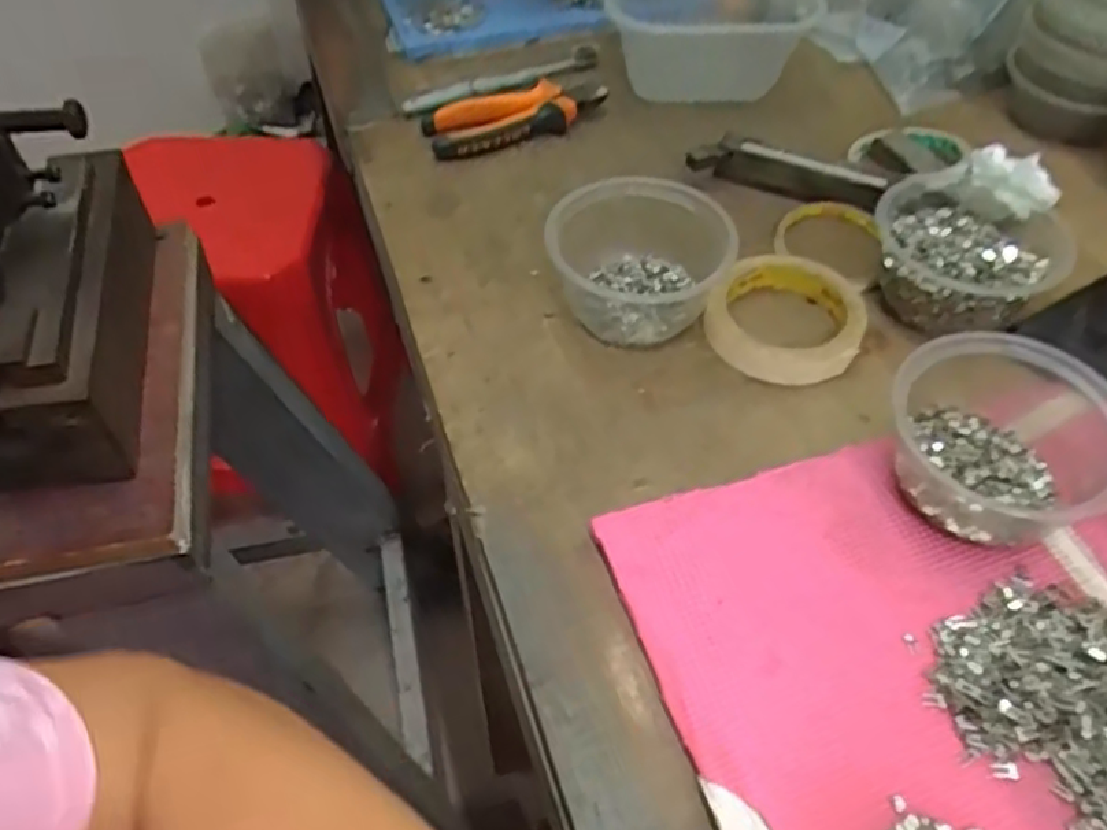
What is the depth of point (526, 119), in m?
0.69
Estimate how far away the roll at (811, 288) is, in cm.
56.0
